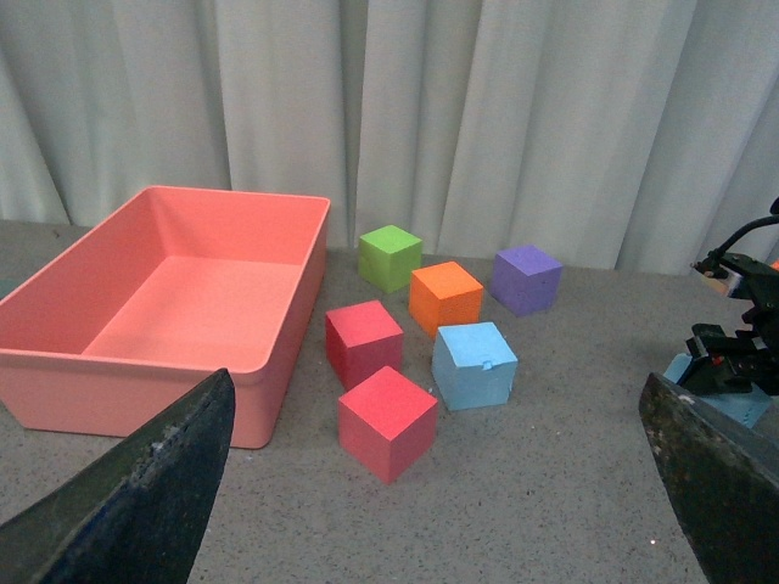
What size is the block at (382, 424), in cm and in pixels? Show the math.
Actual size ≈ 7.8 cm
Edges: (355, 457), (415, 386)
Apparent size = √((415 − 355)² + (457 − 386)²) = 93 px
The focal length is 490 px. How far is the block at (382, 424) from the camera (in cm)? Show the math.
Distance from the camera = focal length × actual size ÷ apparent size = 490 × 7.8 ÷ 93 = 41.1 cm
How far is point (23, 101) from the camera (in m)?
0.666
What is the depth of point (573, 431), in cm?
45.4
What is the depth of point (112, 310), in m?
0.553
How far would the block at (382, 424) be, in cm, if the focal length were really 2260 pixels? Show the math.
Distance from the camera = focal length × actual size ÷ apparent size = 2260 × 7.8 ÷ 93 = 189.5 cm
